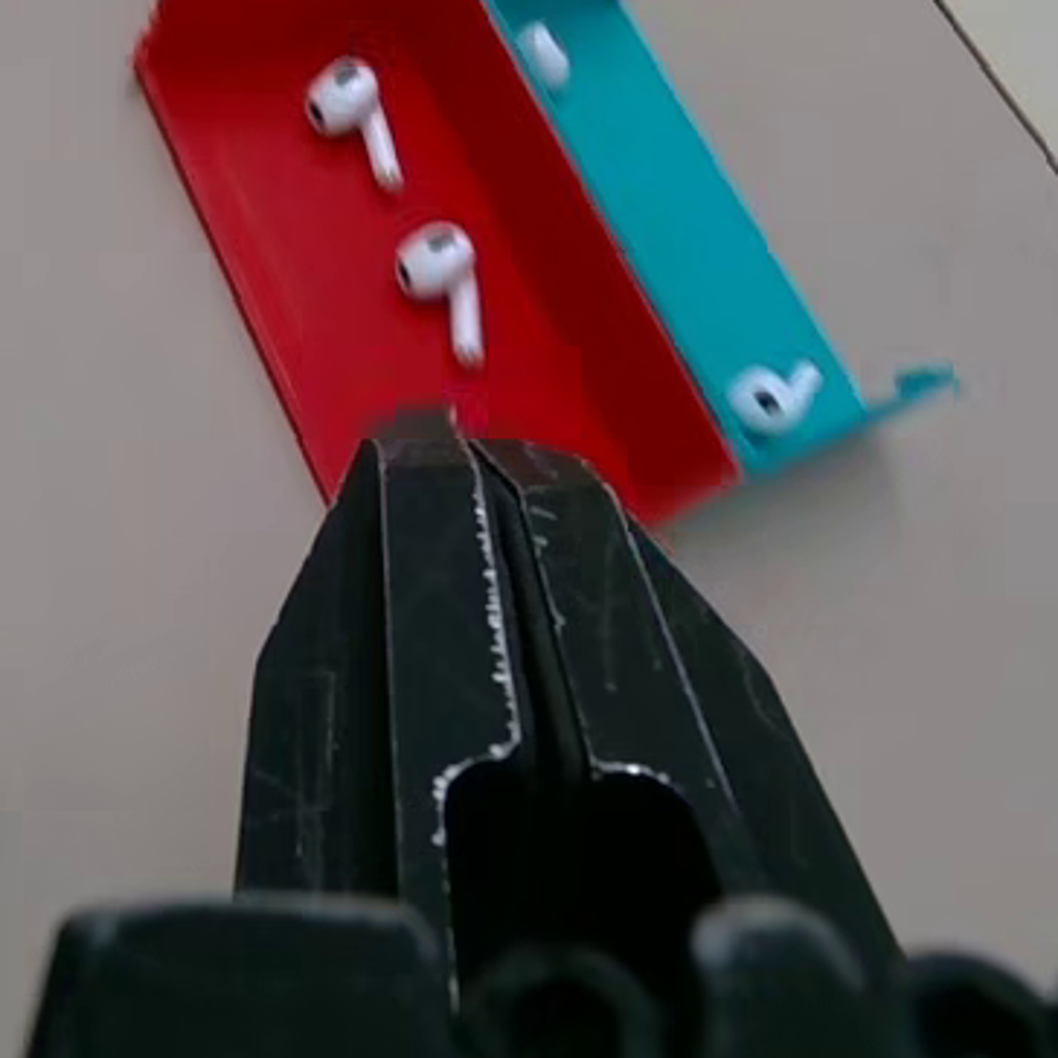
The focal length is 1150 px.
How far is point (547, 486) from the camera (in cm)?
7.6
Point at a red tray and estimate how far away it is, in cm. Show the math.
Position in the image: (585, 376)
Opposite edges: (252, 328), (564, 160)
Apparent span = √((564 − 252)² + (328 − 160)²) = 354 px
Physical span ≈ 8.2 cm
Depth = focal length × physical span / apparent span = 1150 × 8.2 / 354 = 26.6 cm
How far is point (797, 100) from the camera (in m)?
0.338
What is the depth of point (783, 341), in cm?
28.7
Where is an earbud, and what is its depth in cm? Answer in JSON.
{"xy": [437, 260], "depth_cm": 25.3}
